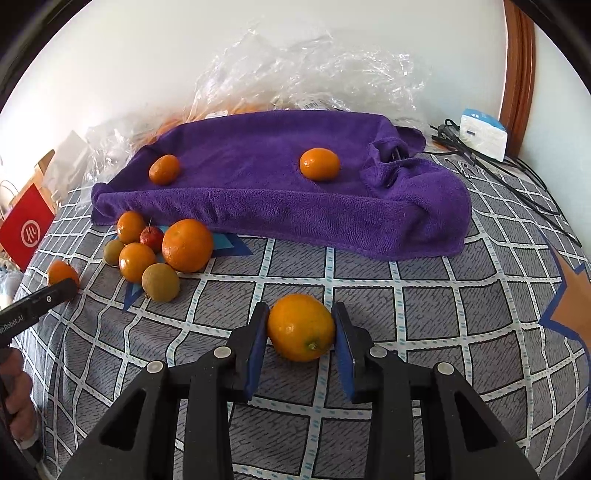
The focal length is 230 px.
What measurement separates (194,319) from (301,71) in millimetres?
413

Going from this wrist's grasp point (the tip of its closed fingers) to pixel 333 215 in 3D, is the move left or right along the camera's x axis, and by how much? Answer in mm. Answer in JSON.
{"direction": "right", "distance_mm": 20}

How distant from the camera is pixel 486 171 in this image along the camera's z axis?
22.3cm

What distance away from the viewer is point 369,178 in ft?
0.599

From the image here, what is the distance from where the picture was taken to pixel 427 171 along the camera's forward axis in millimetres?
138

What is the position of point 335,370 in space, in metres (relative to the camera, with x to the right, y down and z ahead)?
(0.018, 0.060, 0.101)

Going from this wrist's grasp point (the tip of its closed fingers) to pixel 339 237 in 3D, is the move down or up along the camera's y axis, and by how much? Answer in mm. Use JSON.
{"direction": "up", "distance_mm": 45}

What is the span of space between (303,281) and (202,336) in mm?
71

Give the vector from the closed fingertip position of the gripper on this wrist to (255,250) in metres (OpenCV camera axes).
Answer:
(-0.033, -0.037, 0.031)

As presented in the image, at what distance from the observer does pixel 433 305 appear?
4.63 inches

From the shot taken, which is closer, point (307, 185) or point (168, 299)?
point (168, 299)

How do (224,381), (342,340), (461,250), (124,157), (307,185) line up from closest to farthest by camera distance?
(224,381), (342,340), (461,250), (307,185), (124,157)

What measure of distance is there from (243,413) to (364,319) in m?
0.081

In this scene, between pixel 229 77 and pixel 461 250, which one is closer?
pixel 461 250

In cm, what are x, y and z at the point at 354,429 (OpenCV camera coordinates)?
(2.6, 8.4, 8.1)

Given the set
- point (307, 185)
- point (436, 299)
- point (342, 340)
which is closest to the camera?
point (342, 340)

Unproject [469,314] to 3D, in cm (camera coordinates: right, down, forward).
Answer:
(10.6, 3.9, 10.9)

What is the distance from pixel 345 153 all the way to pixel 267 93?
0.228 metres

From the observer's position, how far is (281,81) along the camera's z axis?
1.075 ft

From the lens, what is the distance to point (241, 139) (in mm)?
294

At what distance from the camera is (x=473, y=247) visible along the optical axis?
0.137 metres

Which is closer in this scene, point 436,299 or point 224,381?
point 224,381

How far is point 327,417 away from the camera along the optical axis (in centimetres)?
8.6

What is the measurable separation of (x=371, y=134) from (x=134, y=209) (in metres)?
0.283

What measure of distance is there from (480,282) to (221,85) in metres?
0.484

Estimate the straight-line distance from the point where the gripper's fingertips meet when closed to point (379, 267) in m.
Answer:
0.058

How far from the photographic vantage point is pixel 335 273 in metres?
0.141
